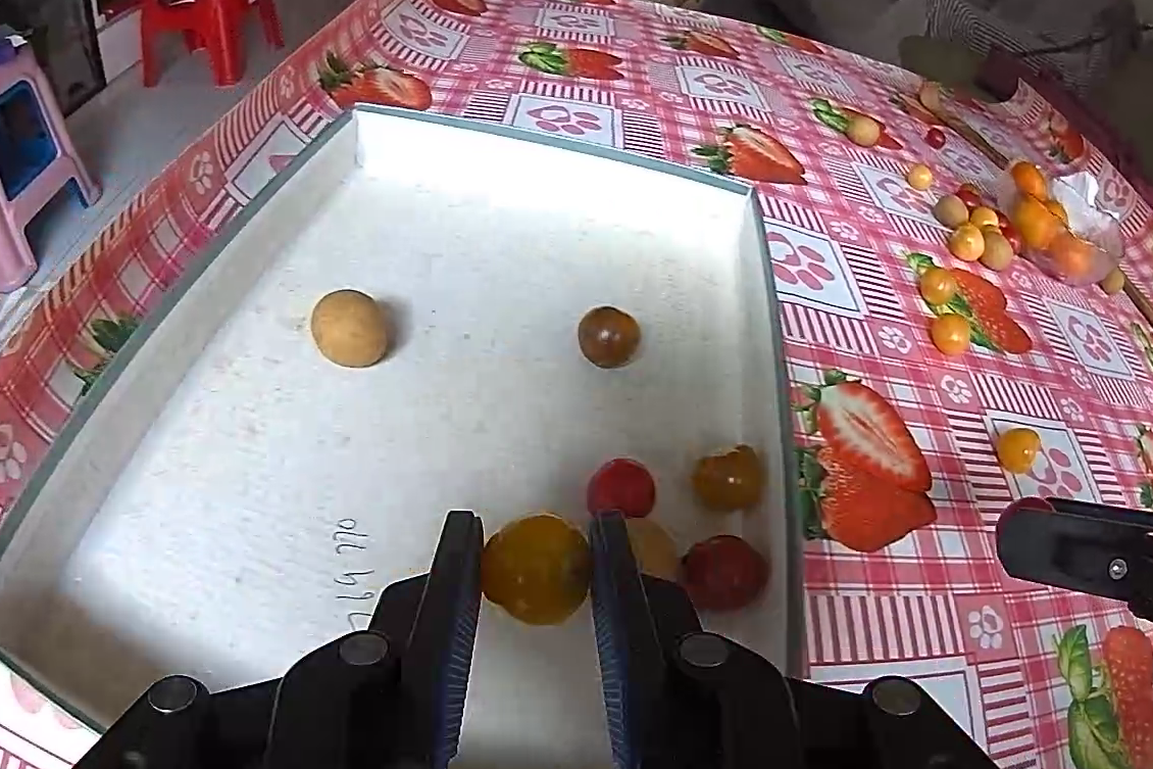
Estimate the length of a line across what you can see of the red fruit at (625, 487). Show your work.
Real size ≈ 2.0 cm
Edge pixels: (587, 484), (656, 490)
Apparent size = √((656 - 587)² + (490 - 484)²) = 69 px
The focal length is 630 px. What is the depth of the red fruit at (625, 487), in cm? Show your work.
Distance from the camera = focal length × real size / apparent size = 630 × 2.0 / 69 = 18.3 cm
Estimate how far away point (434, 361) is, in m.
0.23
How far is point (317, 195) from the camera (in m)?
0.28
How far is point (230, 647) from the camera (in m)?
0.14
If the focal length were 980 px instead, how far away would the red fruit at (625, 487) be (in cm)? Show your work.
Distance from the camera = focal length × real size / apparent size = 980 × 2.0 / 69 = 28.4 cm
